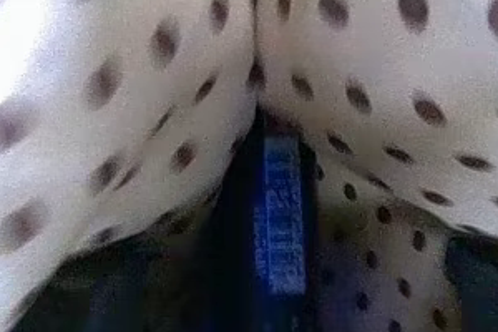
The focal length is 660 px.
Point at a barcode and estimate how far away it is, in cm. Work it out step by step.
Pixel: (284, 228)
Edge pixels: (280, 136), (287, 292)
Size in pixels = sqrt((287 - 280)^2 + (292 - 136)^2) = 156 px
Real size ≈ 2.3 cm
Distance = focal length * real size / size in pixels = 660 * 2.3 / 156 = 9.7 cm
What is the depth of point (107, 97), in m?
0.061
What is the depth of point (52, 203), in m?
0.061
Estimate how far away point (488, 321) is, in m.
0.086
